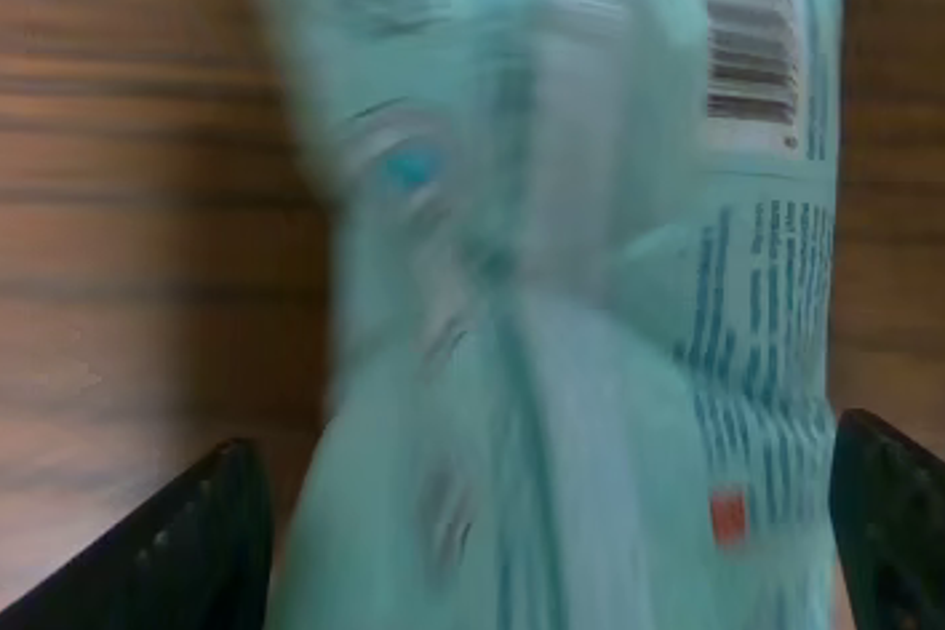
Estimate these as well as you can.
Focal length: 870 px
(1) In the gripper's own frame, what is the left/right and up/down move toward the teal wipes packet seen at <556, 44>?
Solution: Move 0.003 metres to the right and 0.043 metres up.
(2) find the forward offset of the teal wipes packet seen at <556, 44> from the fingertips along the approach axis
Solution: Roughly 0.033 metres ahead of the tips.
